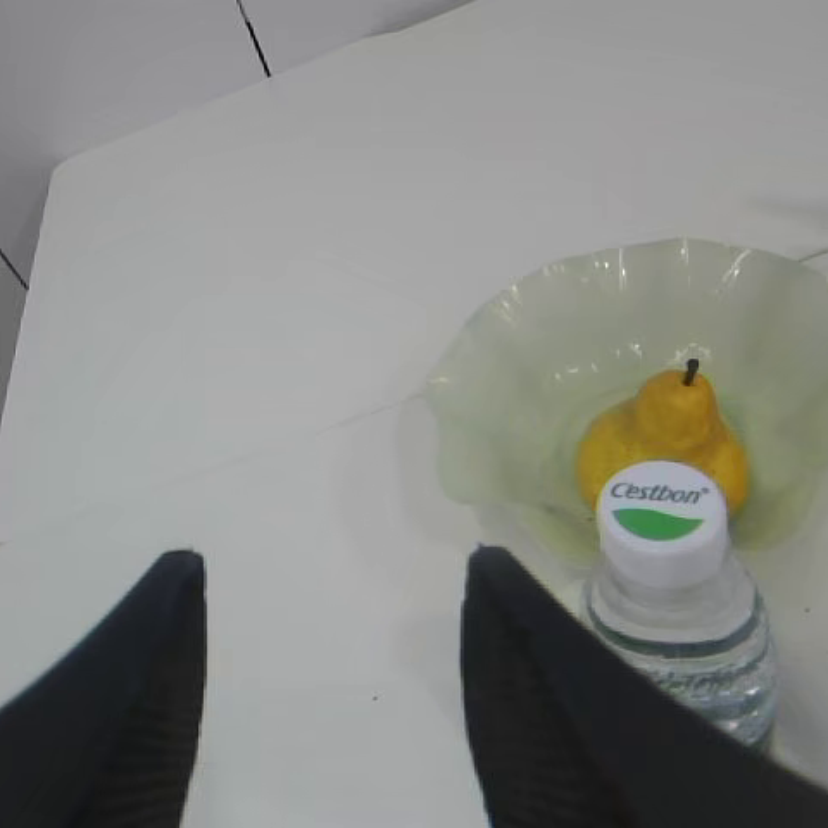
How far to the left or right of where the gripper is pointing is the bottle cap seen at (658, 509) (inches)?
3.4 in right
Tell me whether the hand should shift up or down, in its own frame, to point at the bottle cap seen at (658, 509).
down
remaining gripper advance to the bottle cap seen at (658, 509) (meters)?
0.097 m
